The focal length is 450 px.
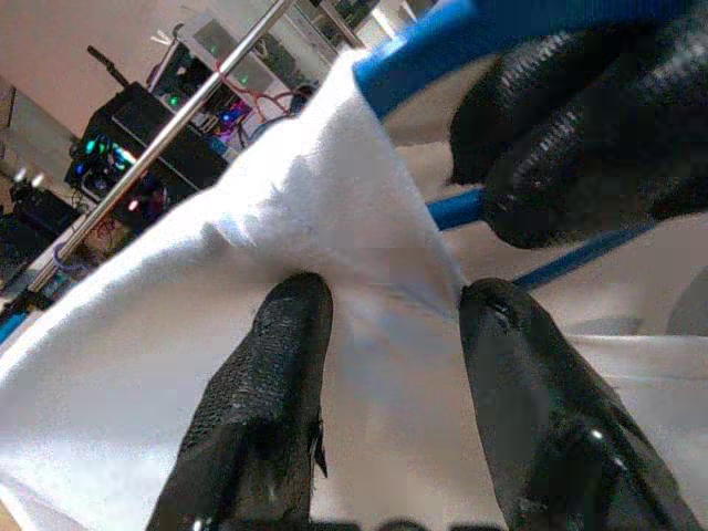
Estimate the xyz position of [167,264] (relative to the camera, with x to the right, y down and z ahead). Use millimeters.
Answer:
(-36, 0, 85)

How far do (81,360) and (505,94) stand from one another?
100mm

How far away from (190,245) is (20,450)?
0.069 meters

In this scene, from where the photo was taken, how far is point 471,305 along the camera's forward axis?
8.5cm

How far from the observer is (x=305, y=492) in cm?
6.2

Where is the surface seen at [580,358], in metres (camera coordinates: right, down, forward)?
(0.035, 0.014, 0.068)

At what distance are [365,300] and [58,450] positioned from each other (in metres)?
0.081

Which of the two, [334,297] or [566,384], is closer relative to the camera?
[566,384]

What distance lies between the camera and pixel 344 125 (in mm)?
69

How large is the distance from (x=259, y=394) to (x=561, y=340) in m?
0.048

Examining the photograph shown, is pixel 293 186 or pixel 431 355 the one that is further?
pixel 431 355

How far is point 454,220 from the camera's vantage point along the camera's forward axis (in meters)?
0.093

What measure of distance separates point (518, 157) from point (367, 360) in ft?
0.193

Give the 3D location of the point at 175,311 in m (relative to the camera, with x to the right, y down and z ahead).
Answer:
(-0.038, 0.009, 0.093)

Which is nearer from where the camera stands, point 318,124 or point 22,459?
point 318,124

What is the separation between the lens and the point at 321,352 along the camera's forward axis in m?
0.073

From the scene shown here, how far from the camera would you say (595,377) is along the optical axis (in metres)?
0.064

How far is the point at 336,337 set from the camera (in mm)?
102

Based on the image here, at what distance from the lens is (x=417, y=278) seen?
92 mm

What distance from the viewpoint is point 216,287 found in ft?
0.296

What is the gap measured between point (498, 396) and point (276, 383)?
0.119 feet
